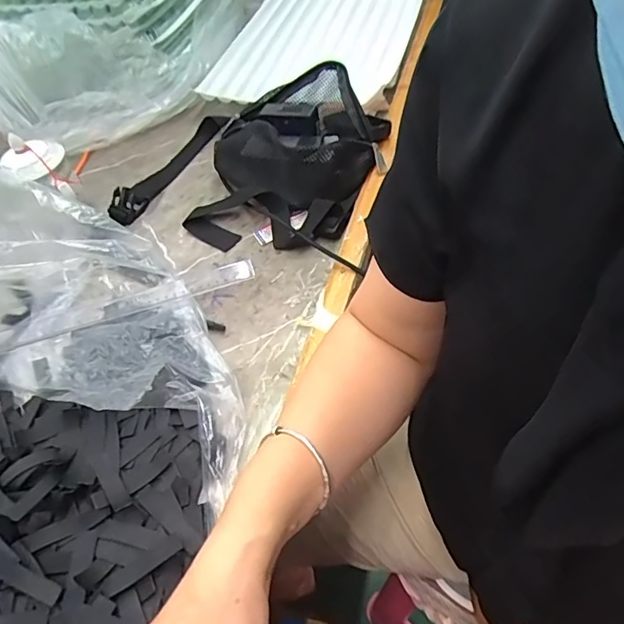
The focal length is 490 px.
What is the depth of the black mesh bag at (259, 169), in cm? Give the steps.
Edges: (116, 188), (361, 188)
Actual size ≈ 32.9 cm
Size in pixels = 361 - 116 = 245 px
Depth = focal length × actual size / size in pixels = 490 × 32.9 / 245 = 65.8 cm
